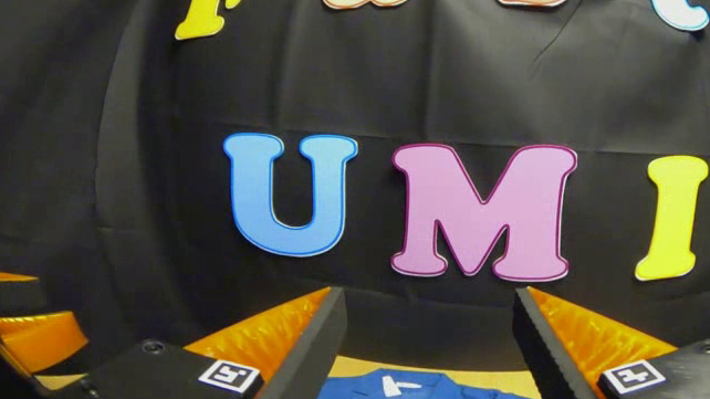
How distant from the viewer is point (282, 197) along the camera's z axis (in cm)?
83.9

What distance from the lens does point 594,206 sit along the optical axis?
605mm

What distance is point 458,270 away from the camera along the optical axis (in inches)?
28.83

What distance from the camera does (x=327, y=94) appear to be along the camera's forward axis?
30.68 inches

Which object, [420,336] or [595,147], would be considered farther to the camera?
[420,336]

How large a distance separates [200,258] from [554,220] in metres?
0.933

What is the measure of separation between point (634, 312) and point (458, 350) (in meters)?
0.427

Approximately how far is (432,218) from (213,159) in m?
0.587

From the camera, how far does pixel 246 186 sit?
862mm

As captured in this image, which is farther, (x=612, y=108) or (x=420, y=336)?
(x=420, y=336)

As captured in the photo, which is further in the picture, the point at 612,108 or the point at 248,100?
the point at 248,100

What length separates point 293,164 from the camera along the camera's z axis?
2.688 feet

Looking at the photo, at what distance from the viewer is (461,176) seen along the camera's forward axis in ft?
2.280

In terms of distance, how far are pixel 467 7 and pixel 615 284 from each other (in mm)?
798

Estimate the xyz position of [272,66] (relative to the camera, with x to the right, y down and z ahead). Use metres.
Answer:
(-0.219, -0.363, 0.810)

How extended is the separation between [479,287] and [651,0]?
919 mm

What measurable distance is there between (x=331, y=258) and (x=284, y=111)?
408 millimetres

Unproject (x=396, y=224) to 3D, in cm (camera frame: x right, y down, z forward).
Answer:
(8.9, 6.4, 76.7)

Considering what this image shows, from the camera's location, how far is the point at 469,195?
0.692 m

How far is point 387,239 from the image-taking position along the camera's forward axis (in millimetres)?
778

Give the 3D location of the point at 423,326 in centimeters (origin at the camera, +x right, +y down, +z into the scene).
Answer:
(14.4, 34.8, 77.9)
